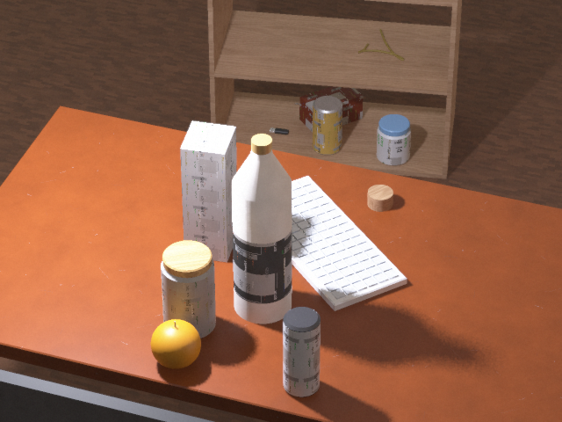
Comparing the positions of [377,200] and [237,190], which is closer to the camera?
[237,190]

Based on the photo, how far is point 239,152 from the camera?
342.5cm

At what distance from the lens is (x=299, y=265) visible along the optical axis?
10.409 feet

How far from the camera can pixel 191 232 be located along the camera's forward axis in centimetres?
317.6

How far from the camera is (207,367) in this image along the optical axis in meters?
3.008

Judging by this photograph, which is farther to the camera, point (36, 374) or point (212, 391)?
point (36, 374)

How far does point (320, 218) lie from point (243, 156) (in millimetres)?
228

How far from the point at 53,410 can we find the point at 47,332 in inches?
15.76

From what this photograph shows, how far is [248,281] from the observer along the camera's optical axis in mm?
3040

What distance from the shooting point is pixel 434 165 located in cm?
456.0

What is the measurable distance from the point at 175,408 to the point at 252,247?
1036 millimetres

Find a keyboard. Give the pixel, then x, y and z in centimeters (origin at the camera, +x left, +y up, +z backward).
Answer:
[336, 251], at (-8.7, -6.2, -319.4)

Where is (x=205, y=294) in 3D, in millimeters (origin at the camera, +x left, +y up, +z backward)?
(110, -123, -3006)

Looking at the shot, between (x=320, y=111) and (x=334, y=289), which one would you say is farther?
(x=320, y=111)

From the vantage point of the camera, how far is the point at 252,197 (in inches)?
115.81

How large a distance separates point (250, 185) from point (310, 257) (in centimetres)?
28.0

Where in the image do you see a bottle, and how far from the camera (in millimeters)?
[262, 236], 2980 millimeters

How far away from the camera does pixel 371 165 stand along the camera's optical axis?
14.961 ft

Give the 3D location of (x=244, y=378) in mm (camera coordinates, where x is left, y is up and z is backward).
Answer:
(53, -244, -2990)
